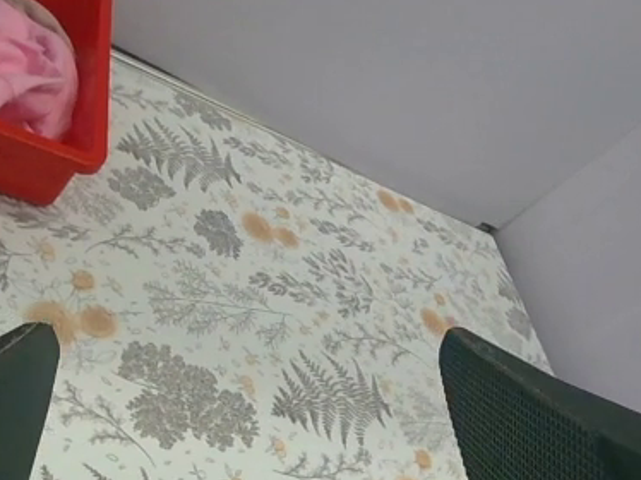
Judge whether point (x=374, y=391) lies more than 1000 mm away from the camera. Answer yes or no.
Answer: no
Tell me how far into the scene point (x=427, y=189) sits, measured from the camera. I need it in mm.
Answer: ~1063 mm
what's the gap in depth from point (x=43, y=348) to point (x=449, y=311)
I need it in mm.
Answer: ~751 mm
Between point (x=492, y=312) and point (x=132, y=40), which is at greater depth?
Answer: point (x=492, y=312)
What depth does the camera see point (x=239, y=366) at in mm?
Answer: ~583 mm
